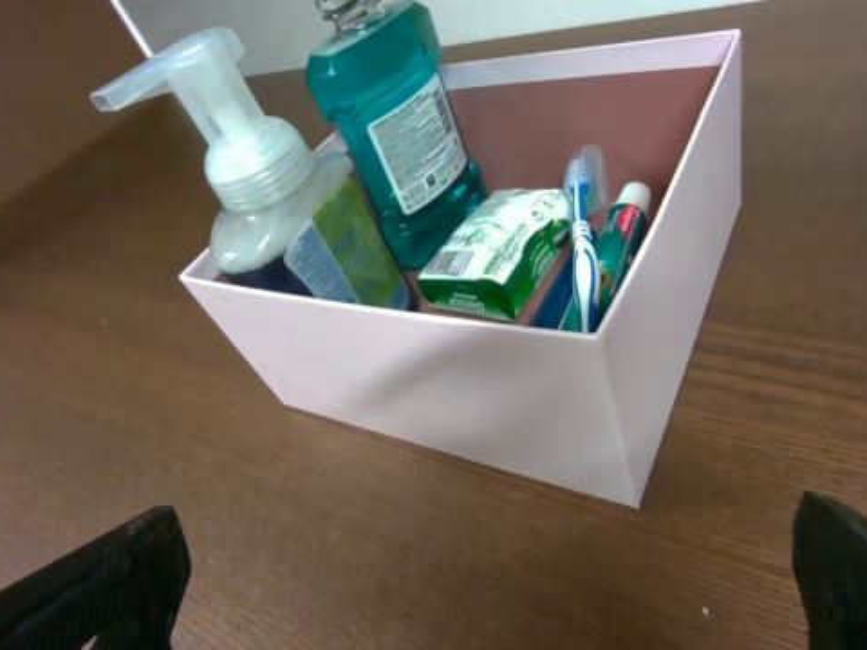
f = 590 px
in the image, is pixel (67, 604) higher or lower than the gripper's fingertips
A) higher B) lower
B) lower
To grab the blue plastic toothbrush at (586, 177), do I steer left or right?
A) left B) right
B) right
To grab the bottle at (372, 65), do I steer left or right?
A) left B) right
A) left
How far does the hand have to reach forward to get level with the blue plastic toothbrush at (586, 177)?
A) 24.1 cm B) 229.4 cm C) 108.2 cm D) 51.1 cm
A) 24.1 cm
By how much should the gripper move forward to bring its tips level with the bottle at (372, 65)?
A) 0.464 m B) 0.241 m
B) 0.241 m
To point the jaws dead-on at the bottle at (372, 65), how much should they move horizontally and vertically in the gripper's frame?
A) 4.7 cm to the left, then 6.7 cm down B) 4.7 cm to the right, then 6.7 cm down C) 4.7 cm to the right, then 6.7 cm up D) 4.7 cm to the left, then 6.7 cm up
D) 4.7 cm to the left, then 6.7 cm up
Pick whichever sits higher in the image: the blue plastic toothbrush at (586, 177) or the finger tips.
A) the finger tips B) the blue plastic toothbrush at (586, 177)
B) the blue plastic toothbrush at (586, 177)
